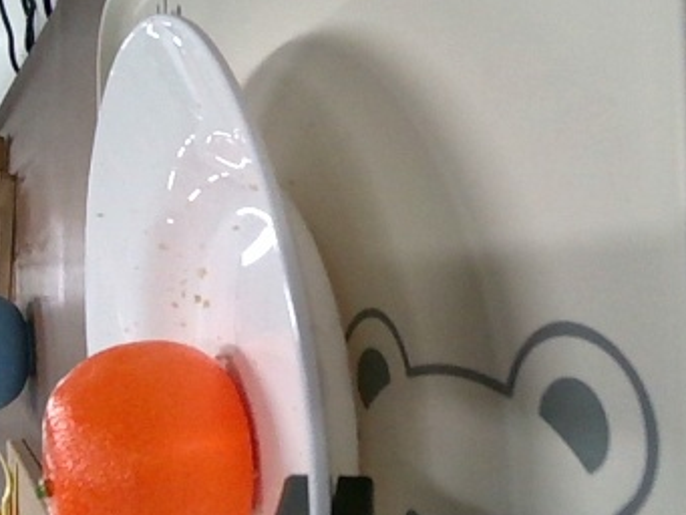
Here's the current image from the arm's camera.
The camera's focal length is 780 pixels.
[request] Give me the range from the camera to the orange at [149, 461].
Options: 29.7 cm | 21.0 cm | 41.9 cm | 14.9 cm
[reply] 21.0 cm
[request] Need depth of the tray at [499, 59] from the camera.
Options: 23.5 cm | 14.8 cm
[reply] 14.8 cm
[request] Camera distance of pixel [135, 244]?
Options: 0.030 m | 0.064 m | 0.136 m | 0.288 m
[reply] 0.288 m
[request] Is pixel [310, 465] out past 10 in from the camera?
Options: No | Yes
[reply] No
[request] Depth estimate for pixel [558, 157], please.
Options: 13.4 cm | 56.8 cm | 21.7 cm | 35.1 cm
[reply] 13.4 cm
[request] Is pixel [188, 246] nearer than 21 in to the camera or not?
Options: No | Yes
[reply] Yes
